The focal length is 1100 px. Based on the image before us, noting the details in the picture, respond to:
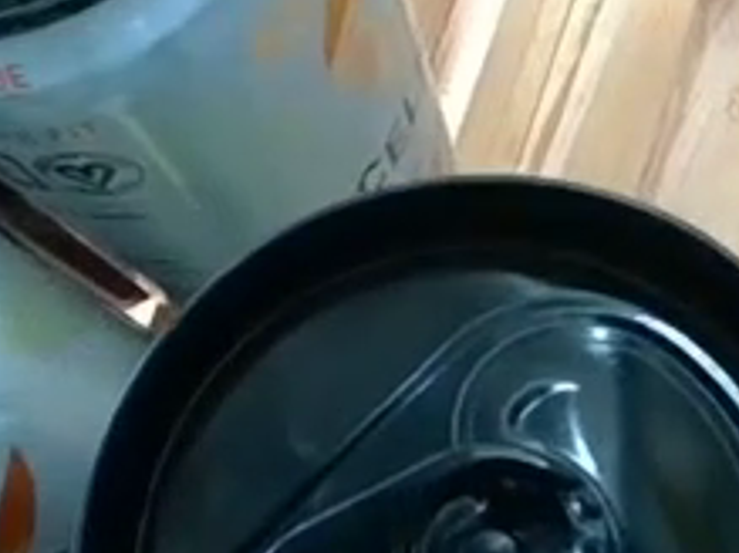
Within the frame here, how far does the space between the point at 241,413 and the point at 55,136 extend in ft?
0.12

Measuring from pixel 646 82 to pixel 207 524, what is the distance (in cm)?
19.0

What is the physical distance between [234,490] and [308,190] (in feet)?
0.17

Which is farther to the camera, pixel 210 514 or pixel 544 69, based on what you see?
pixel 544 69

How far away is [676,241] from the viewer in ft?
0.27

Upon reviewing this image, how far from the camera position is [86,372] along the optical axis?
109mm

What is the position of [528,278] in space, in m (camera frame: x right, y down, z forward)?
(0.012, 0.000, 0.084)

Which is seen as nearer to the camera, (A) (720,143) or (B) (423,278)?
(B) (423,278)

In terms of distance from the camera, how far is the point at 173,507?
83mm

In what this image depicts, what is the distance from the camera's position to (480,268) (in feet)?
0.28

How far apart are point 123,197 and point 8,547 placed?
0.04 metres

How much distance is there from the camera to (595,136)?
244 mm

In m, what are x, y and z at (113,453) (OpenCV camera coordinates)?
(-0.019, 0.013, 0.081)

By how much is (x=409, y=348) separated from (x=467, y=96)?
0.582 feet

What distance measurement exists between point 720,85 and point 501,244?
6.94 inches

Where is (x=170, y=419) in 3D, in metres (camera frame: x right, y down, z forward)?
(-0.015, 0.011, 0.084)

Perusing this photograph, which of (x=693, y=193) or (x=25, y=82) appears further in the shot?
(x=693, y=193)

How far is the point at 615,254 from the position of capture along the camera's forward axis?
8.3cm

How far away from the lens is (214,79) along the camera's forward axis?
10.4 centimetres

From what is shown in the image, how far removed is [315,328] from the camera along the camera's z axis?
85 millimetres

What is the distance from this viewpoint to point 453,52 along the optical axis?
0.26 metres
